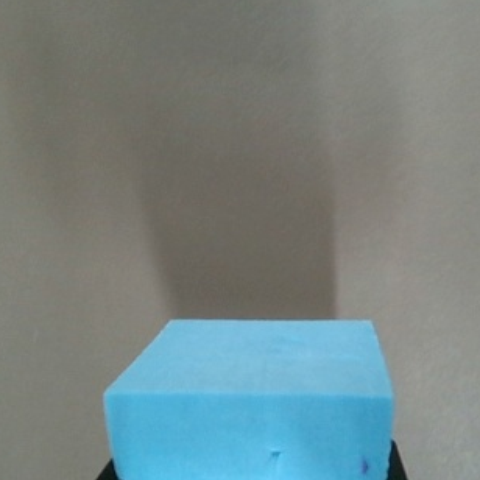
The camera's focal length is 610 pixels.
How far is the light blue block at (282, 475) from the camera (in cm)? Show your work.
True size: about 5.9 cm
Edge pixels: (119, 475), (385, 475)
Size in the image = 385 - 119 = 266 px
Distance = focal length * true size / size in the image = 610 * 5.9 / 266 = 13.5 cm
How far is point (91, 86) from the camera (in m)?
0.231
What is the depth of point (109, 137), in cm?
23.4
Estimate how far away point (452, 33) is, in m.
0.219
